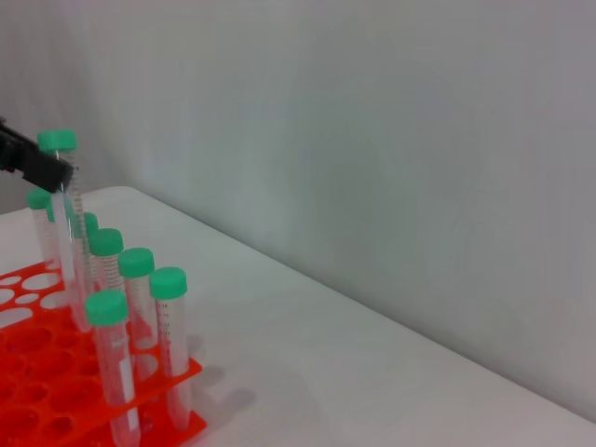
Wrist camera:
[INFO] pixel column 142, row 196 depth: 780 millimetres
[INFO] distance camera to pixel column 164, row 143: 706 millimetres
[INFO] camera-to-pixel column 281, row 36 distance: 503 millimetres
